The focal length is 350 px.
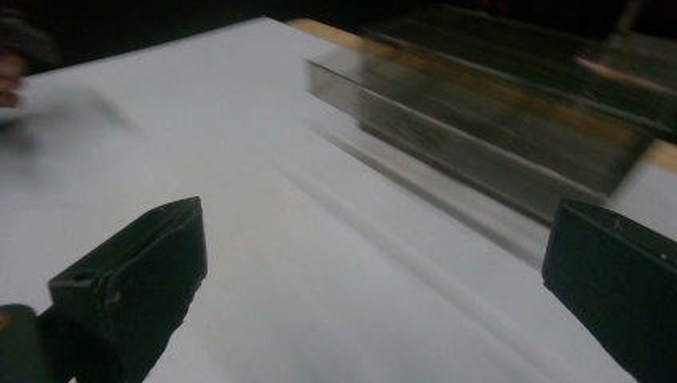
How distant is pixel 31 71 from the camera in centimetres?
50.4

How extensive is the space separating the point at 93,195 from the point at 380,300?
0.266 metres

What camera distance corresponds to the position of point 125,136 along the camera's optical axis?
1.227ft

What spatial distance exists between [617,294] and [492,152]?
0.457 feet

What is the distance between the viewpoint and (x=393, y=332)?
21.7 cm

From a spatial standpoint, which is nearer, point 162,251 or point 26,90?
point 162,251

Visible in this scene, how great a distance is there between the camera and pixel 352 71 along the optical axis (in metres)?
0.321

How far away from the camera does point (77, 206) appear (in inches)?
11.68

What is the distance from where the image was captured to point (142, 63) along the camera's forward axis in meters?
0.515

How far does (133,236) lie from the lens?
68 millimetres

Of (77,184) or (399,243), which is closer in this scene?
(399,243)

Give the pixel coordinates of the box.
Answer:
(479, 120)

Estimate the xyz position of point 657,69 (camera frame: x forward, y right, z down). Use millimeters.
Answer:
(274, 253, -97)

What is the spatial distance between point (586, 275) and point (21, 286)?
32.3 cm

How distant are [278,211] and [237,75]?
0.277 m

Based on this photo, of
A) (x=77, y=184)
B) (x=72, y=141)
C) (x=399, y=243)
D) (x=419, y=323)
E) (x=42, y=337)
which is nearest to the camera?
(x=42, y=337)

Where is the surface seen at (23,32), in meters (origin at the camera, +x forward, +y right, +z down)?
(0.314, -0.285, -0.144)

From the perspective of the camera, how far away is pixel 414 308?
0.228 metres
